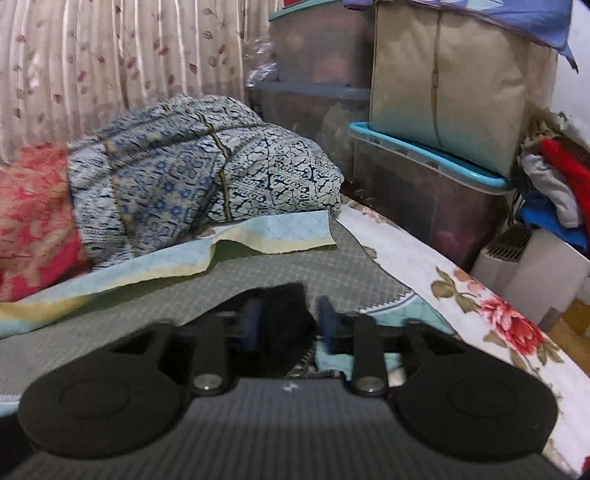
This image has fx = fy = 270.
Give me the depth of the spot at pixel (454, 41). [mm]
291
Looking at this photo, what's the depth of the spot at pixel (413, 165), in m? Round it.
0.45
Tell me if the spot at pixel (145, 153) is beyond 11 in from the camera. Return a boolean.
True
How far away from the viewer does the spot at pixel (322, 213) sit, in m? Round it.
0.46
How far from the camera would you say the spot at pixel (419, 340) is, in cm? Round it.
7
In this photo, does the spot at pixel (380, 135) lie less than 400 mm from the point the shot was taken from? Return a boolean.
False
